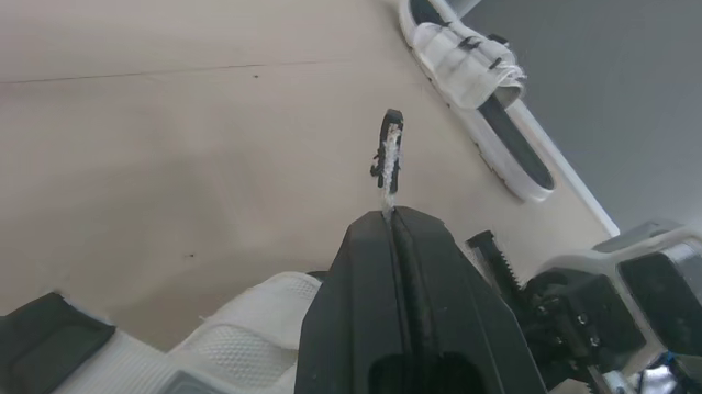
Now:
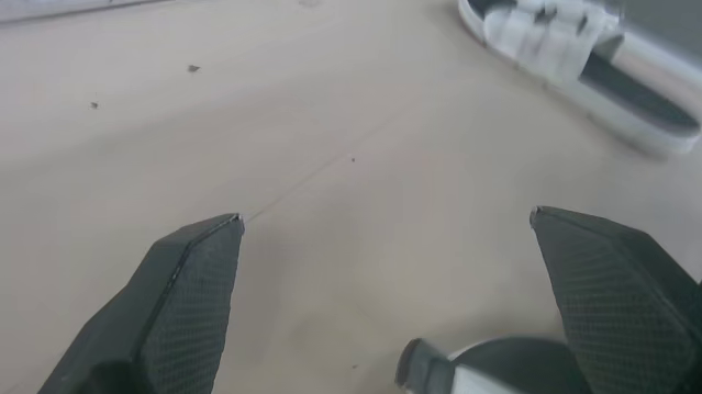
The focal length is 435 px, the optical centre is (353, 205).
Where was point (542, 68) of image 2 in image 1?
[452, 87]
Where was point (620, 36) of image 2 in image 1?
[517, 90]
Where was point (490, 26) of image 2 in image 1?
[421, 34]
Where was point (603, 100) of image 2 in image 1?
[492, 134]
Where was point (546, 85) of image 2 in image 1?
[450, 104]
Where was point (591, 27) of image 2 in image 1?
[502, 68]
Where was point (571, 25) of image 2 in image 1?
[488, 59]
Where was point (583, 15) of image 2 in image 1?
[499, 56]
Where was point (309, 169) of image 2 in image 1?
[207, 66]
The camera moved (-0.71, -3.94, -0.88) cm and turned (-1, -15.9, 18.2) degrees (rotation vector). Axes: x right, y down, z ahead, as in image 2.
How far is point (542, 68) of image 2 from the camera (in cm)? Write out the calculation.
In image 1: (452, 87)
Lens distortion: small
Corrected for the turn = (452, 87) rotated by (1, 15.9, -18.2) degrees = (540, 19)
Parallax in y = 19 - 68 = -49 px
Pixels from centre = 19 - 205 = -186 px
Depth = (focal length · move down - pixels from centre · move ahead) / parallax = (435 · (-3.94) - (-186) · (-0.88)) / (-49) = (-1713.9 - 163.68) / (-49) = -1877.58 / (-49) = 38.3 cm
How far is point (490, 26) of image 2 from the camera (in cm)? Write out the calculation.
In image 1: (421, 34)
Lens distortion: small
Corrected for the turn = (421, 34) rotated by (1, 15.9, -18.2) degrees = (487, -20)
Parallax in y = -20 - 26 = -46 px
Pixels from centre = -20 - 205 = -225 px
Depth = (focal length · move down - pixels from centre · move ahead) / parallax = (435 · (-3.94) - (-225) · (-0.88)) / (-46) = (-1713.9 - 198) / (-46) = -1911.9 / (-46) = 41.6 cm
